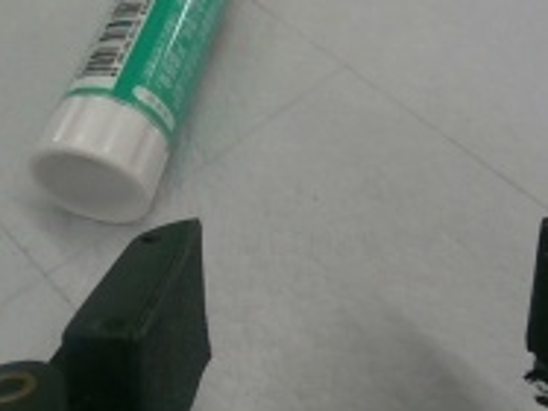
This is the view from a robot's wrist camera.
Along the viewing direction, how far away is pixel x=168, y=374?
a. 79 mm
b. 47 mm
a
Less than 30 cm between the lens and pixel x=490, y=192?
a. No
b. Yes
b
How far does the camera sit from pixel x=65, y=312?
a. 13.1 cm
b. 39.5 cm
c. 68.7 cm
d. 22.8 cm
a
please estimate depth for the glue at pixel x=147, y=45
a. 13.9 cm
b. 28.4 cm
a
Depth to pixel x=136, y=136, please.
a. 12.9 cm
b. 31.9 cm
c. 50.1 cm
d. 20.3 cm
a
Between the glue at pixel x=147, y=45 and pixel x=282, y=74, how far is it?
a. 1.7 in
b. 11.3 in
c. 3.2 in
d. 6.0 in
a
